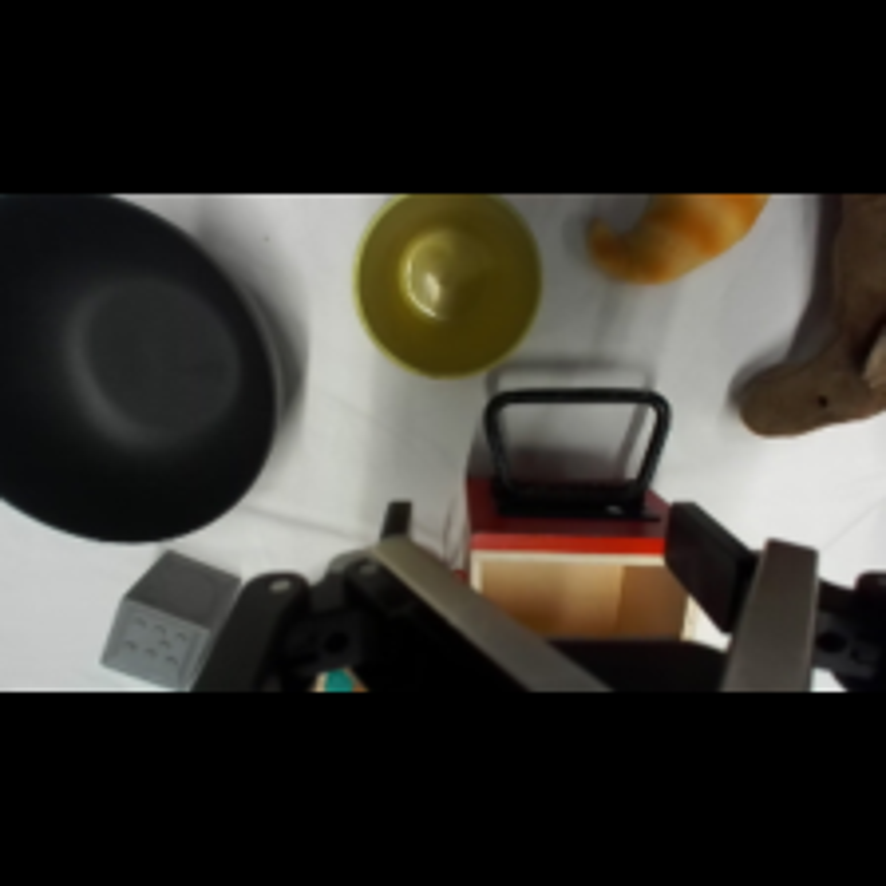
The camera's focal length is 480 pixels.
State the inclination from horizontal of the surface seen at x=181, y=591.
approximately 88 degrees

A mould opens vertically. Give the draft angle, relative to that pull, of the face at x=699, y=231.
approximately 80 degrees

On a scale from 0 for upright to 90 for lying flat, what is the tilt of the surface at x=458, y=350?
approximately 13 degrees

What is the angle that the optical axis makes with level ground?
approximately 71 degrees

